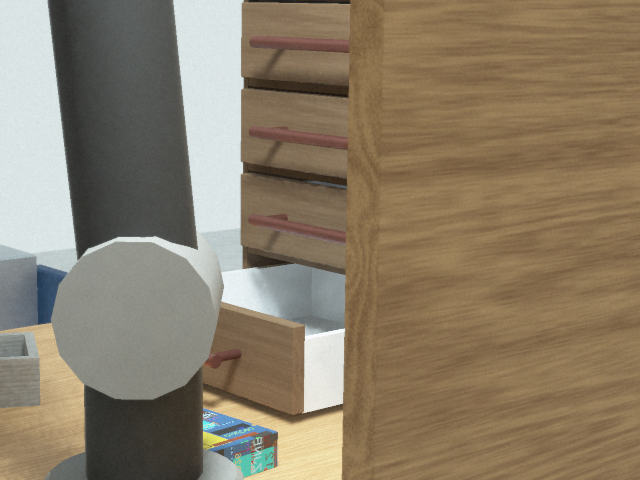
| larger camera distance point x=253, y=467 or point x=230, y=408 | point x=230, y=408 |
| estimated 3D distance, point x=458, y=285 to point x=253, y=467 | 39 centimeters |
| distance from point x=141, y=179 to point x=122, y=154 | 2 centimeters |
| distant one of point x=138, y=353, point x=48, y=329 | point x=48, y=329 |
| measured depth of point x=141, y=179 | 78 centimeters |
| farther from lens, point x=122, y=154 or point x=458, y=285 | point x=122, y=154 |
